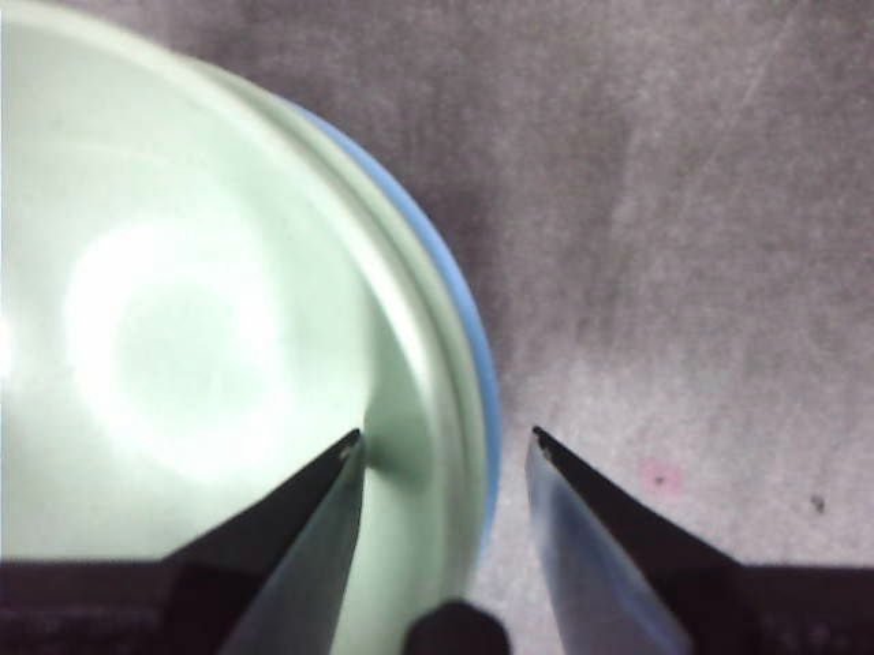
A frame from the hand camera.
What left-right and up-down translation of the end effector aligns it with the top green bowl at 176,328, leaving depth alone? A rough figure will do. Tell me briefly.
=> Move the gripper 0.06 meters left and 0.02 meters up.
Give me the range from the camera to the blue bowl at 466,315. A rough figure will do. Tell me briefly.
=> About 0.11 meters.
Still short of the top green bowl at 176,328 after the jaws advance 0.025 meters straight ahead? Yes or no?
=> No
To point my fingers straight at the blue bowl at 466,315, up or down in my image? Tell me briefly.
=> In the picture, up.
